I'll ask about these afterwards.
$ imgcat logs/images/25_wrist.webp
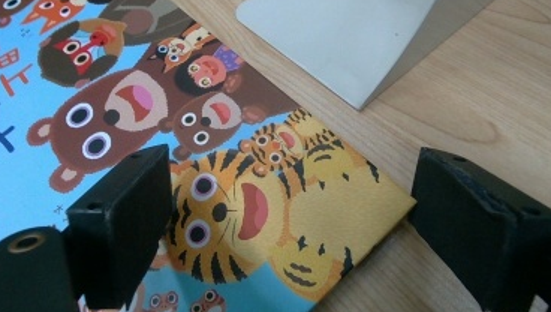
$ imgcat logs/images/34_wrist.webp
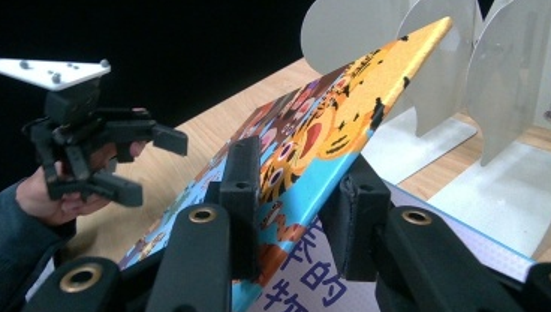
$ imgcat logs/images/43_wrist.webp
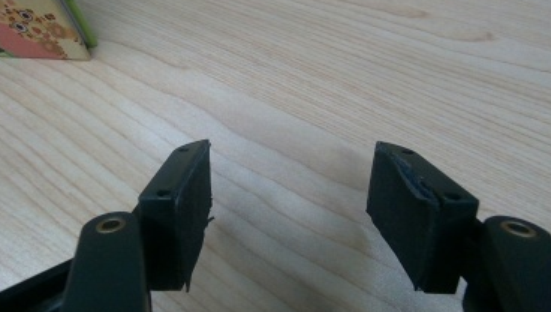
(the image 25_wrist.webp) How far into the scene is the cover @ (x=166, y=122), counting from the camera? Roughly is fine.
0.12 m
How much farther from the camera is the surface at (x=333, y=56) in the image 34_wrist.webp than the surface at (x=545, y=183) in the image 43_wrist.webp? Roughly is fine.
0.20 m
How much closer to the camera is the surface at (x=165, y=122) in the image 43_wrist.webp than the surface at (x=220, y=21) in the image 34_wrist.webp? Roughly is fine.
0.71 m
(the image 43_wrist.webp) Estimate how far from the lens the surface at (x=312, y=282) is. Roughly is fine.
0.11 m
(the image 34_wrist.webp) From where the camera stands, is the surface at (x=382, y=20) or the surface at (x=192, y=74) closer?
the surface at (x=382, y=20)
